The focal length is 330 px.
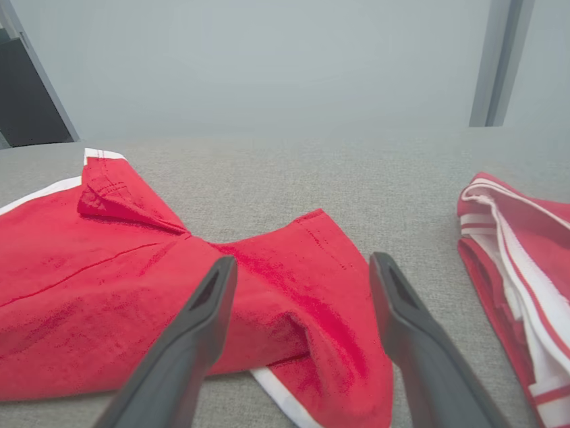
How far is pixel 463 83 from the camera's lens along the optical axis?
630 millimetres

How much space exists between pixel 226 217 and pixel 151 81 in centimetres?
64.0

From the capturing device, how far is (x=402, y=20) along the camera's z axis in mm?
596

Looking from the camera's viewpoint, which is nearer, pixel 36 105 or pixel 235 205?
pixel 235 205

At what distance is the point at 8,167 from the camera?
1.502 ft

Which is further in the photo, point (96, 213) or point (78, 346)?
point (96, 213)

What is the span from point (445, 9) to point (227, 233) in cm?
58.0

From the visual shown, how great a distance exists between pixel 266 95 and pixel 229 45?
118mm

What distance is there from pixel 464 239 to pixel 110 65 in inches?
33.13

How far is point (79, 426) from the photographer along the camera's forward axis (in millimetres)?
157

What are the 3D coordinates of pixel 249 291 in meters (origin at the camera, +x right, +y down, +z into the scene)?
(-0.018, 0.039, 0.166)

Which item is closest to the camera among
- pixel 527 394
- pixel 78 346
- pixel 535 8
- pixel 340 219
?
pixel 527 394

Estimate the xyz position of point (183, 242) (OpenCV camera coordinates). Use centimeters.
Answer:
(-7.0, 1.9, 23.0)

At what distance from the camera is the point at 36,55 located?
80.4 centimetres

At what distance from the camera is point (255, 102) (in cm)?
74.8

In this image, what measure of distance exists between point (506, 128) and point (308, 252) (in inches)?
11.87

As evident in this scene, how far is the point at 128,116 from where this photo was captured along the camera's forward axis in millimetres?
846

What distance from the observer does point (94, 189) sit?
282 millimetres

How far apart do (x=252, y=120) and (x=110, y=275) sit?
2.058 feet

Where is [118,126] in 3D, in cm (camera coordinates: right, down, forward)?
(-42.5, -22.2, 87.4)

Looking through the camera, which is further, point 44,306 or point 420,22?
point 420,22

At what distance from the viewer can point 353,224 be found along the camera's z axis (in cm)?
24.3

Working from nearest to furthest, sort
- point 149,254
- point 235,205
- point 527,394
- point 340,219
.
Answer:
point 527,394 < point 149,254 < point 340,219 < point 235,205
